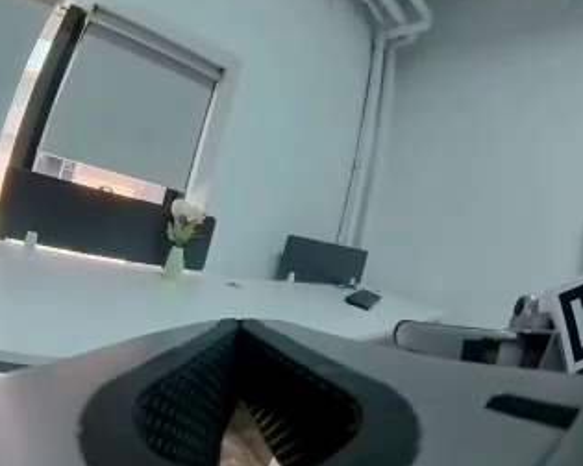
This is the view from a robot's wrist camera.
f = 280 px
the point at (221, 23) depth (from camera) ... 102 cm
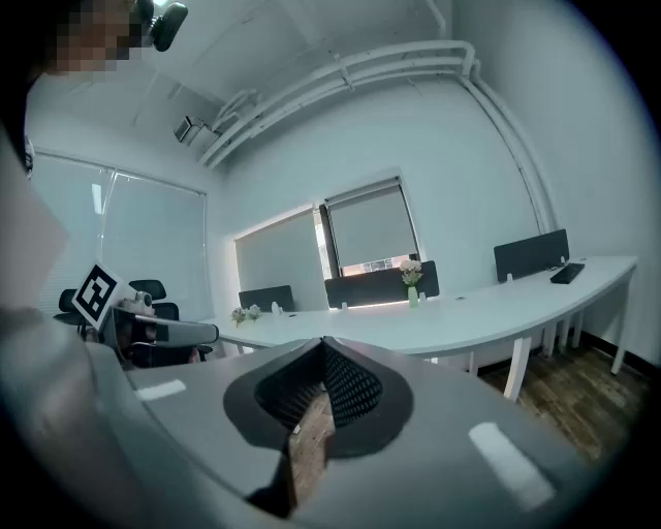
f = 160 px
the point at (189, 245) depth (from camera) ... 143 cm
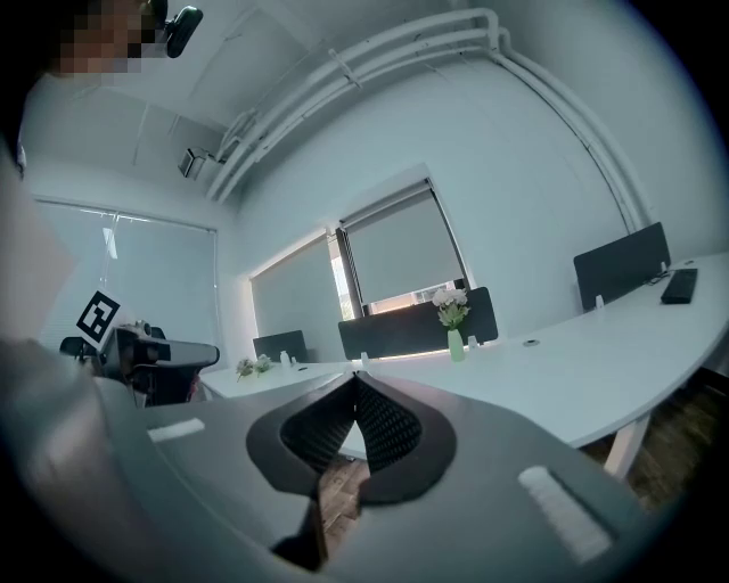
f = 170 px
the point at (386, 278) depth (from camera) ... 112 cm
